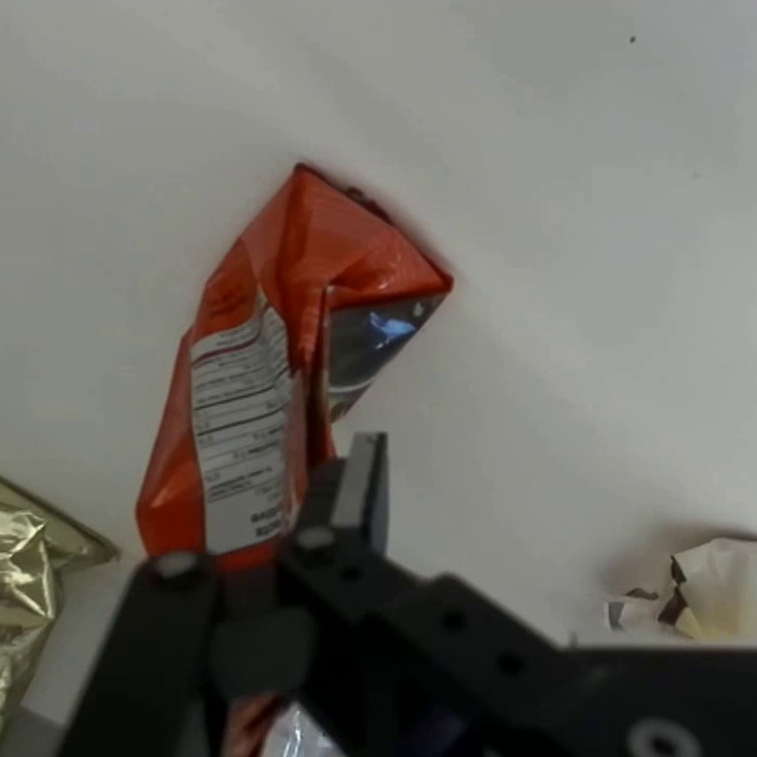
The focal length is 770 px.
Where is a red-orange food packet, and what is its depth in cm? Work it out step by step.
Location: (325, 290)
Edges: (149, 553), (378, 211)
Size in pixels = sqrt((378 - 149)**2 + (553 - 211)**2) = 412 px
Real size ~ 13.0 cm
Depth = focal length * real size / size in pixels = 770 * 13.0 / 412 = 24.3 cm
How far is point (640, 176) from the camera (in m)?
0.240
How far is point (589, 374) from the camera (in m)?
0.308
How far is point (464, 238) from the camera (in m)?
0.271
